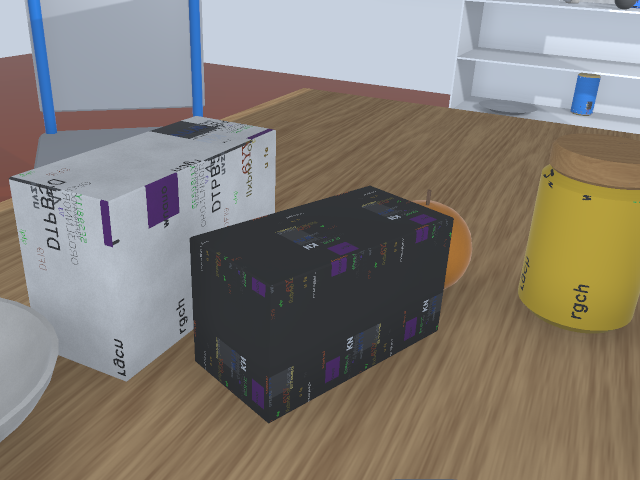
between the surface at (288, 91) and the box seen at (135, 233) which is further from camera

The surface at (288, 91)

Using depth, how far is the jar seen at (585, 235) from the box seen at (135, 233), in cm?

24.7 centimetres

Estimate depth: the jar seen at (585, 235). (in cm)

36.1 centimetres

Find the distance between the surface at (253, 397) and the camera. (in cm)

30.7 centimetres

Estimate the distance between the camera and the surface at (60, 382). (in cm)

32.5 centimetres

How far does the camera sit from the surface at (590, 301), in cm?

37.5 centimetres

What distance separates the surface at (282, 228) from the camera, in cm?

32.8 centimetres

